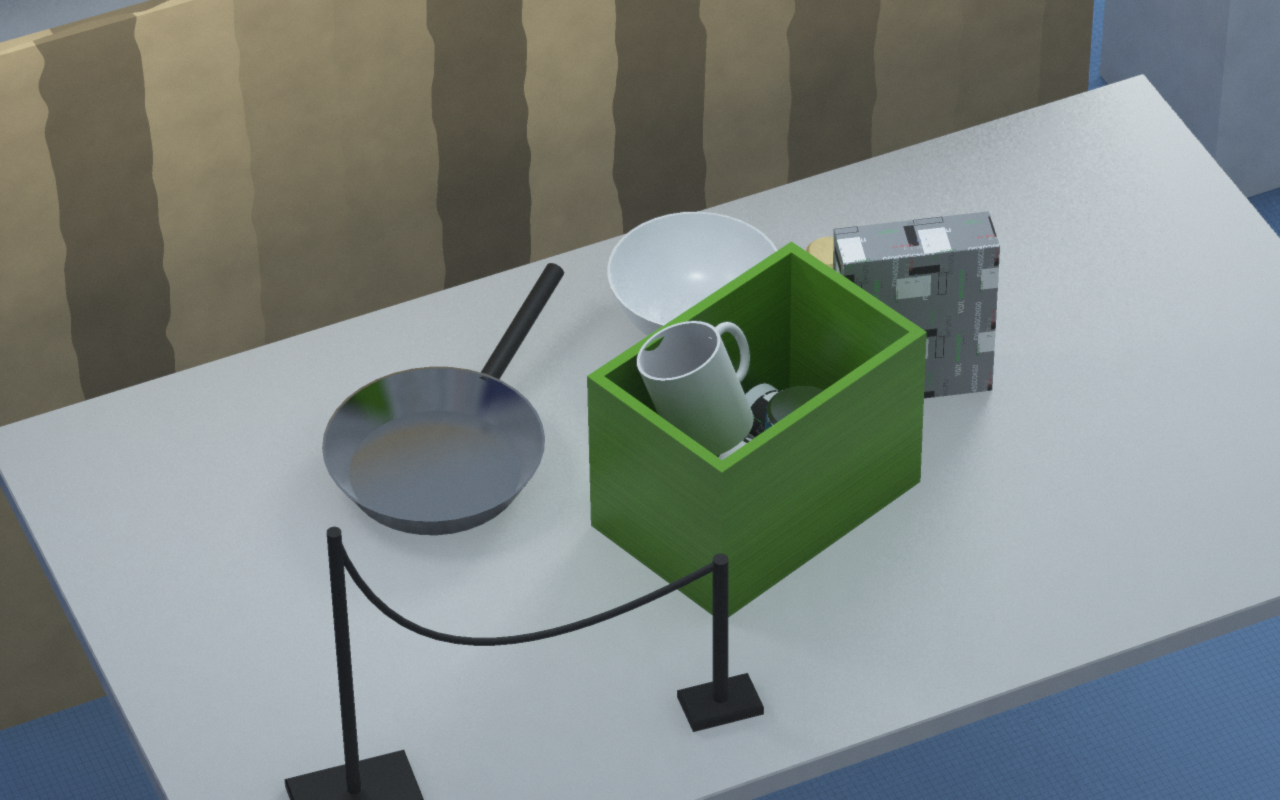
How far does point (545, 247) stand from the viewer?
18.433 feet

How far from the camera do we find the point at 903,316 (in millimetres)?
5157

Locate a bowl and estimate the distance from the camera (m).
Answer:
(680, 264), 5.380 m

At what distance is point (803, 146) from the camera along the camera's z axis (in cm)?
569.3

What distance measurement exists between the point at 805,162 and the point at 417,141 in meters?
0.535

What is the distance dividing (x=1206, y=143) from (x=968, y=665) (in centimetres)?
158.7

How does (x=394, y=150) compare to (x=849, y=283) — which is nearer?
(x=849, y=283)

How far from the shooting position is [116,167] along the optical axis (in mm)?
5258

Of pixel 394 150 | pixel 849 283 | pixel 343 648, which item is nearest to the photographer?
pixel 343 648

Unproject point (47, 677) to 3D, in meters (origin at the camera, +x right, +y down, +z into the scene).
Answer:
(-0.710, 0.333, 5.728)

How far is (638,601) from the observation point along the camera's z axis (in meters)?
4.768

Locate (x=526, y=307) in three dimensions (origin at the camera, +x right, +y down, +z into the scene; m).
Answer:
(-0.125, -0.102, 5.269)

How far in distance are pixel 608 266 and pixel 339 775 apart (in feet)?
2.471

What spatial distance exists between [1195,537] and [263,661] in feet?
3.273

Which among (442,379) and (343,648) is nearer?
(343,648)

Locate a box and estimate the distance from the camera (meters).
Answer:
[934,289], 5.136 meters

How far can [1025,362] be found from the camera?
528.8 centimetres

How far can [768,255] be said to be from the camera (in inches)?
209.96

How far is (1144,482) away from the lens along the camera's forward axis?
16.892 feet
